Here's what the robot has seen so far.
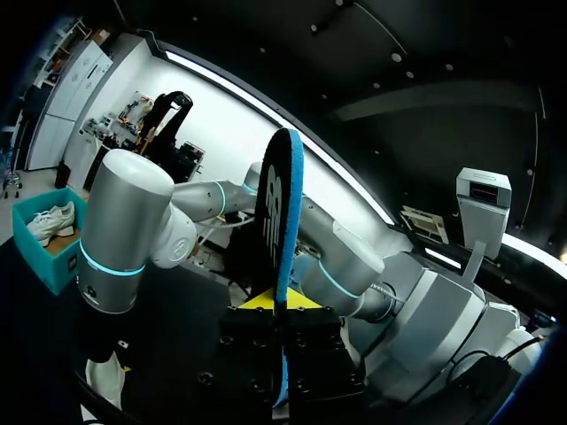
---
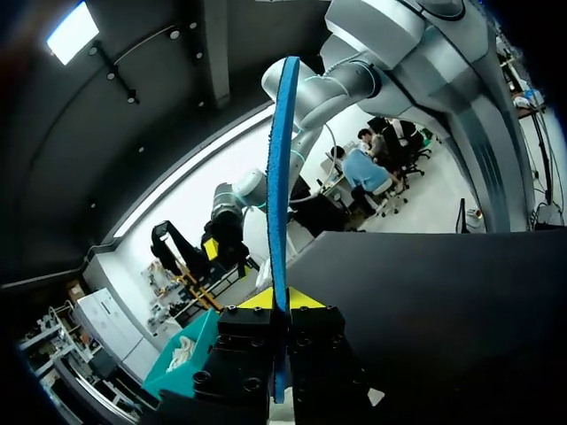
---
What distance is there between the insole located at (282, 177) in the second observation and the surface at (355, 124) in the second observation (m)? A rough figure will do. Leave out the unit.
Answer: 4.6
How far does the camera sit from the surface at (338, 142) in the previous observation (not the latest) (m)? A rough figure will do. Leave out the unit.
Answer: 3.1
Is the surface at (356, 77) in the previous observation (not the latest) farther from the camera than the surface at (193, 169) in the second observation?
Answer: No.
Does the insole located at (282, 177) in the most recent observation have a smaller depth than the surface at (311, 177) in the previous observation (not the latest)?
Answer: Yes.
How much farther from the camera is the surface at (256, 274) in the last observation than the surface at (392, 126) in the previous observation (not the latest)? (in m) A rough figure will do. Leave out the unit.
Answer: 0.8
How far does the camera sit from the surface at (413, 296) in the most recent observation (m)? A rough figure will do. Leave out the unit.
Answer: 0.3
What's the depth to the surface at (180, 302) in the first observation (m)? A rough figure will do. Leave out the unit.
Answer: 0.6
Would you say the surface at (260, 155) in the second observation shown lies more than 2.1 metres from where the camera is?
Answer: Yes.
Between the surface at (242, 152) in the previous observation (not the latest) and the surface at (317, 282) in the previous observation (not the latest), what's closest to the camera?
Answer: surface at (317, 282) in the previous observation (not the latest)
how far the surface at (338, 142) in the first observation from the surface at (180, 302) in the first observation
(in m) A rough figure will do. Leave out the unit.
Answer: 3.4
